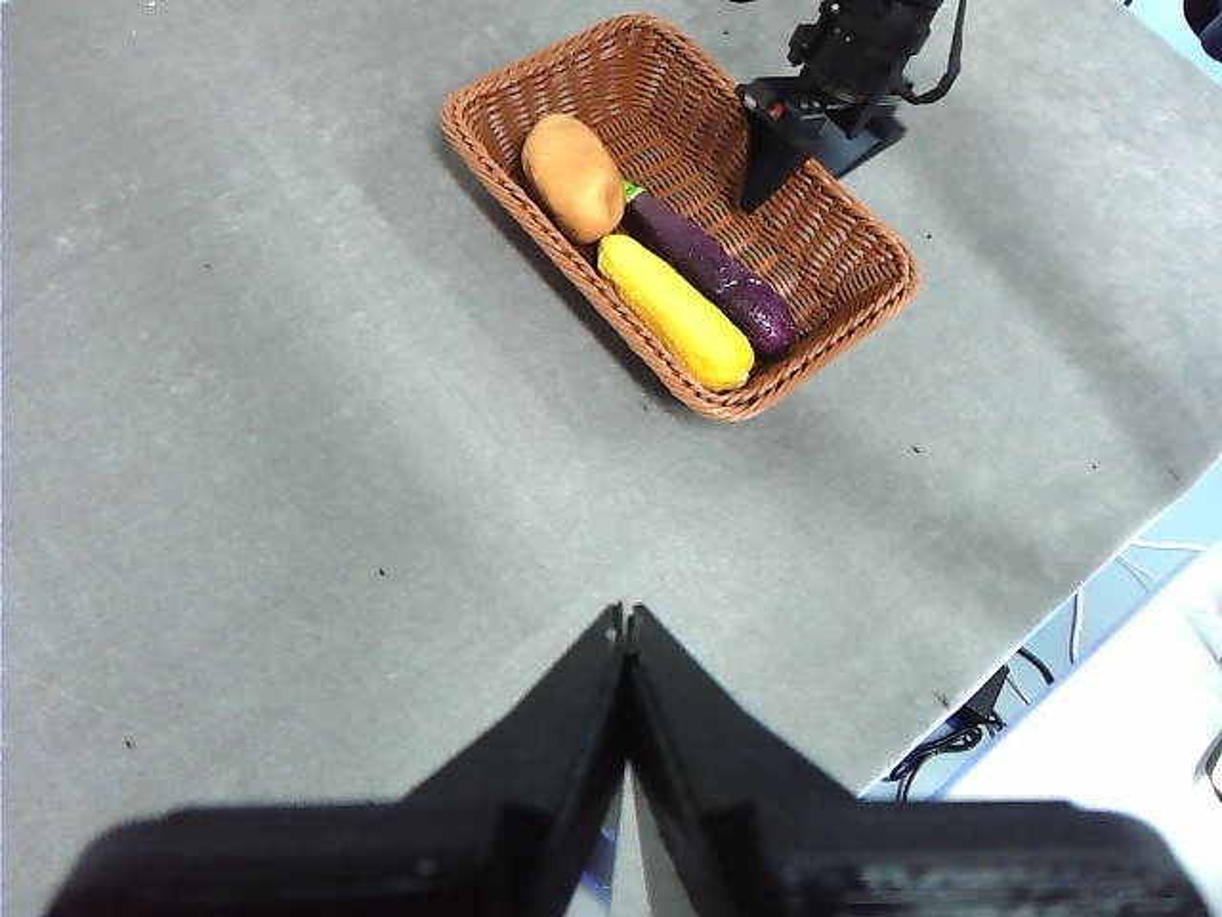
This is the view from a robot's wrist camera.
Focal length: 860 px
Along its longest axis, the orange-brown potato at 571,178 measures 9.2 centimetres.
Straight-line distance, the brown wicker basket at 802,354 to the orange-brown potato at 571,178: 19.1 centimetres.
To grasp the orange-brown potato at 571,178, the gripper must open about 5.6 centimetres.
